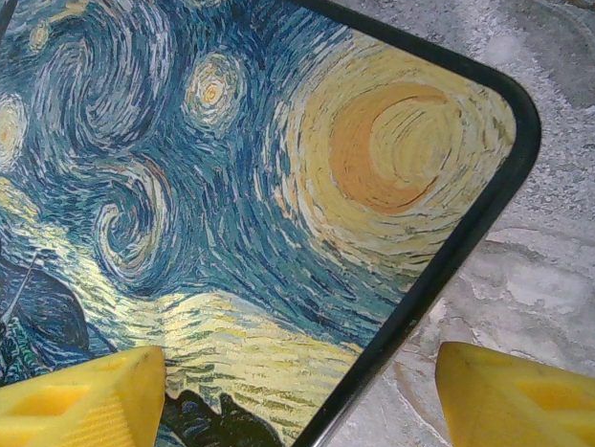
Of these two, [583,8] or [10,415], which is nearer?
[10,415]

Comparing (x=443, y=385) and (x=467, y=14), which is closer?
(x=443, y=385)

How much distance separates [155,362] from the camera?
88 mm

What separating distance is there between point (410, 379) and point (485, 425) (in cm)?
7.8

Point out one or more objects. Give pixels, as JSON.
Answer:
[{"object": "painted lid", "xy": [231, 183]}]

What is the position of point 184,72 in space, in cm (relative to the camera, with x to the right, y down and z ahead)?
(-3.3, -4.5, 10.9)

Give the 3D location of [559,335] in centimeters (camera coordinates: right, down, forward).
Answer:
(8.9, 3.8, 12.6)

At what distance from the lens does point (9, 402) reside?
0.066 meters

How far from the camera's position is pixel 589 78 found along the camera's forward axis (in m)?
0.129

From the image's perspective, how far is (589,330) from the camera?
12.2 cm

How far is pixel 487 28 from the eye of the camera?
147 millimetres

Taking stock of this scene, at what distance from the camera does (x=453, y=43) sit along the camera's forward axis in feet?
0.501

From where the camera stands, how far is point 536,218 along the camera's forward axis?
133 mm

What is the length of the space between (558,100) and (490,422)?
118mm

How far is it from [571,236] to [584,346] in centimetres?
3.6

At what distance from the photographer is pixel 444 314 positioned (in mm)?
144
